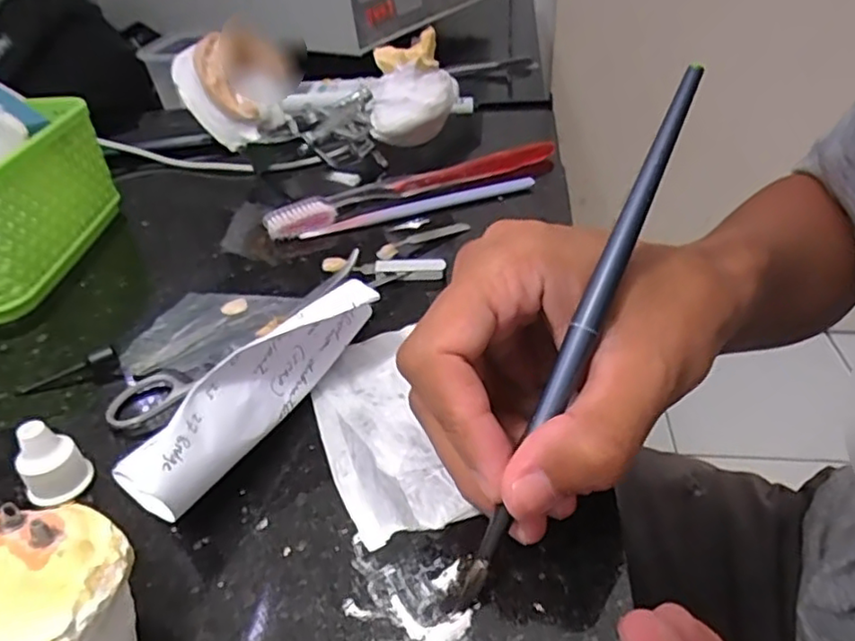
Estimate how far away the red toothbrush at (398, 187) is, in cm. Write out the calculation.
Edge pixels: (264, 229), (549, 158)
True size across the line of sight ≈ 17.3 cm
Size in the image = sqrt((549 - 264)^2 + (229 - 158)^2) = 294 px
Focal length ≈ 640 px
Depth = focal length * true size / size in the image = 640 * 17.3 / 294 = 37.7 cm
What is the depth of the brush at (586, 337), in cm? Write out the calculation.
Edge pixels: (701, 65), (461, 612)
True size across the line of sight ≈ 17.2 cm
Size in the image = sqrt((701 - 461)^2 + (612 - 65)^2) = 597 px
Depth = focal length * true size / size in the image = 640 * 17.2 / 597 = 18.4 cm
